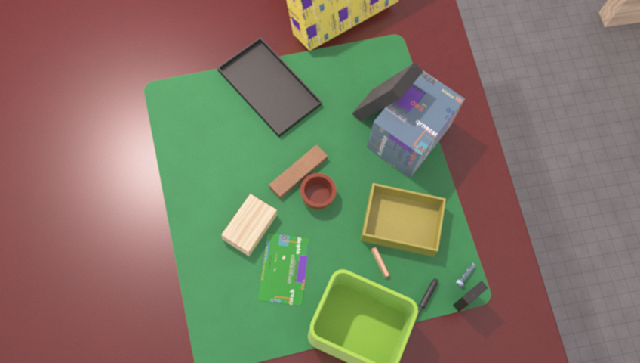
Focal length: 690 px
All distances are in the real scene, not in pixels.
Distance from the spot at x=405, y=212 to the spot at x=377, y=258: 7.3 cm
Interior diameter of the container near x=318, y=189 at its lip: 3.6 cm
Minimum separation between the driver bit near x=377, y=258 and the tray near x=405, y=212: 0.5 cm
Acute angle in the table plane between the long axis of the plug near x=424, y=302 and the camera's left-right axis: 60 deg
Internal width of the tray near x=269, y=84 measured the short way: 7.3 cm
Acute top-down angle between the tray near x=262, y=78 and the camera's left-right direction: 49 deg
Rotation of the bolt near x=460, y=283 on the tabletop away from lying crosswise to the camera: 51 deg
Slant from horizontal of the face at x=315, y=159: 1 deg
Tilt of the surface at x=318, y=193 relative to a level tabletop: 0 deg
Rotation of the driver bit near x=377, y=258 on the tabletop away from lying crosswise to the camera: 66 deg
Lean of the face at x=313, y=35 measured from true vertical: 17 deg
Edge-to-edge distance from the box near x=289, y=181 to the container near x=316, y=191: 0.7 cm
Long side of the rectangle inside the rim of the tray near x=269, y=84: 12.8 cm
